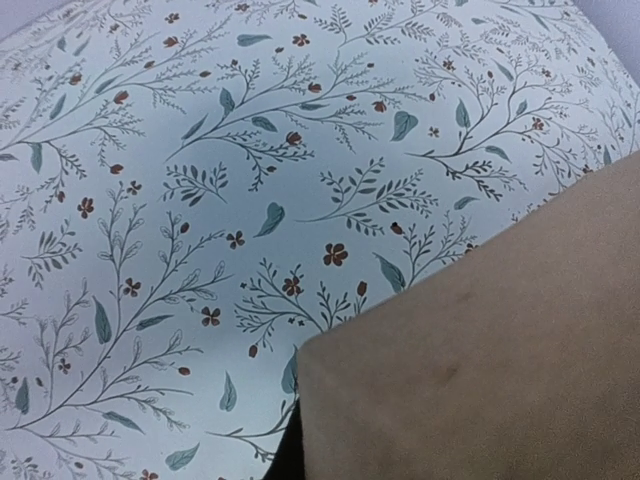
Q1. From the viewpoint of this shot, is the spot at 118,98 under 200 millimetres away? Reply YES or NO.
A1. NO

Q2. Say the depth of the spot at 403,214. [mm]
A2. about 241 millimetres

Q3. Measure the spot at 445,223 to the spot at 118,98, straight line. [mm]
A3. about 297 millimetres

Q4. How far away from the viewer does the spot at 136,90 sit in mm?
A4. about 257 millimetres

